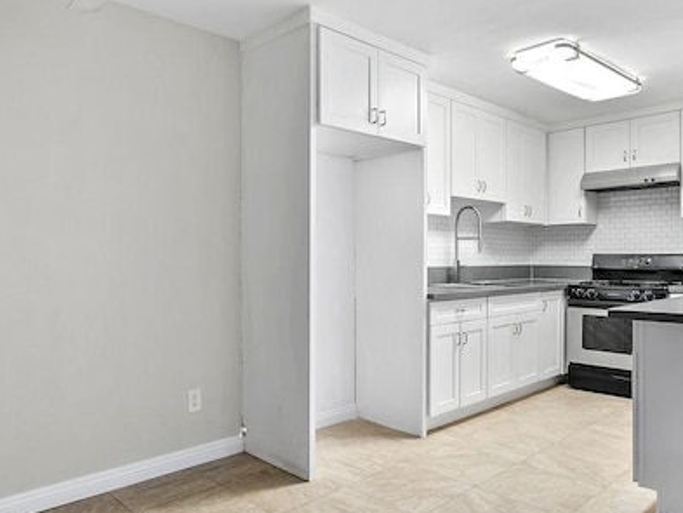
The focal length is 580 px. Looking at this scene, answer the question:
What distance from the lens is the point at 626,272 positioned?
5.13 meters

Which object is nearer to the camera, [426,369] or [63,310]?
[63,310]

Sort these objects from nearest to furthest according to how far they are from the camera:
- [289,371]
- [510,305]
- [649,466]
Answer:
[649,466] → [289,371] → [510,305]

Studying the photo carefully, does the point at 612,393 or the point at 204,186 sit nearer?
the point at 204,186

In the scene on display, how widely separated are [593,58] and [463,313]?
1770mm

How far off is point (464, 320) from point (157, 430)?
2045 mm

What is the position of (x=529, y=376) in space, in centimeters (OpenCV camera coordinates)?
(145, 93, 452)

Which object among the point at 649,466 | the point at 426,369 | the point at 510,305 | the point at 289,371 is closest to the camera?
the point at 649,466

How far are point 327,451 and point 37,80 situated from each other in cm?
244

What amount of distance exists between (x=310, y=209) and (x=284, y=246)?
0.28 metres

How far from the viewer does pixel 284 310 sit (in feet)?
10.2

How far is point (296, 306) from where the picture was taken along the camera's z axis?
3.03m

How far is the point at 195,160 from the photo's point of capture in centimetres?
313

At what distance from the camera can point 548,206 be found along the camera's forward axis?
17.7ft

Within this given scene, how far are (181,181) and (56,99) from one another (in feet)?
2.34

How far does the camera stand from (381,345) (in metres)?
3.84

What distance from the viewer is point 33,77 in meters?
2.55

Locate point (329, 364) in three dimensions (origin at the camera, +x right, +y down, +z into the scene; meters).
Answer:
(-0.08, 0.71, 3.84)

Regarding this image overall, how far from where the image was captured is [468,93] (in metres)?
4.45

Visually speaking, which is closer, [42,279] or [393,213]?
[42,279]

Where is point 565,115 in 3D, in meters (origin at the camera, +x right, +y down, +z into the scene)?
(1.96, -1.24, 5.05)

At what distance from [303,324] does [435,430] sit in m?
1.31

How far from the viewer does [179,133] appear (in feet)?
10.0
